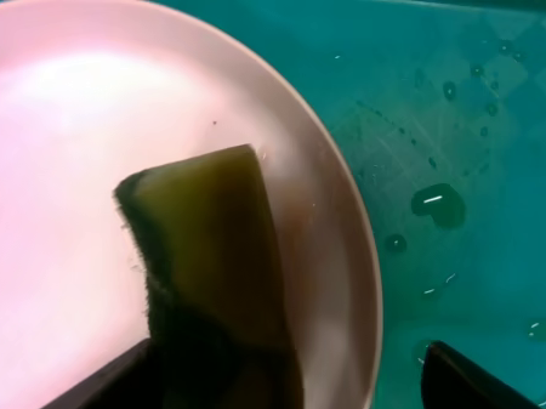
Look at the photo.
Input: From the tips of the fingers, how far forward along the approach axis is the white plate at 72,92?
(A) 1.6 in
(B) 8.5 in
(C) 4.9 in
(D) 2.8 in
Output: (D) 2.8 in
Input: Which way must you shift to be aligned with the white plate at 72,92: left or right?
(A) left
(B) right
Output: (A) left
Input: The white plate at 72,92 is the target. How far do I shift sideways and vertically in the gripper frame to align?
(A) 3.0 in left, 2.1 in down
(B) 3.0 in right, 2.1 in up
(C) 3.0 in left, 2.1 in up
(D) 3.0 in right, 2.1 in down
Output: (C) 3.0 in left, 2.1 in up
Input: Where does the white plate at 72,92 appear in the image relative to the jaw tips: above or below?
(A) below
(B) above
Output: (B) above
